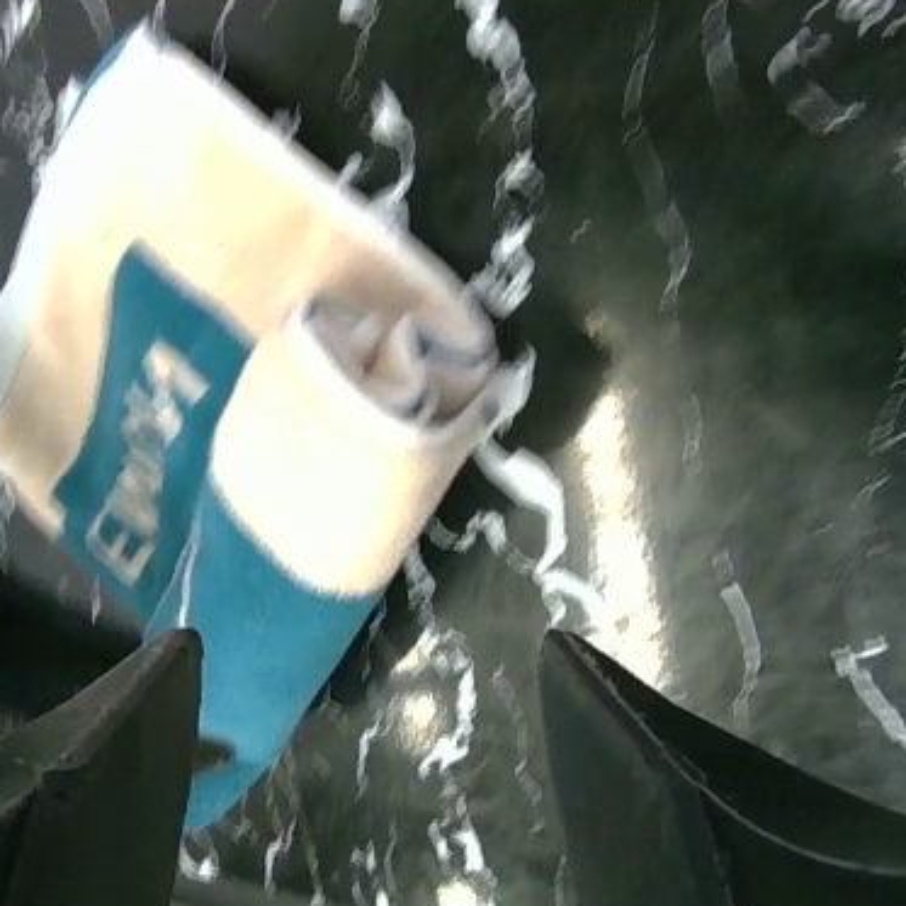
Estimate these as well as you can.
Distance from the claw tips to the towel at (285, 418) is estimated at 10 cm.
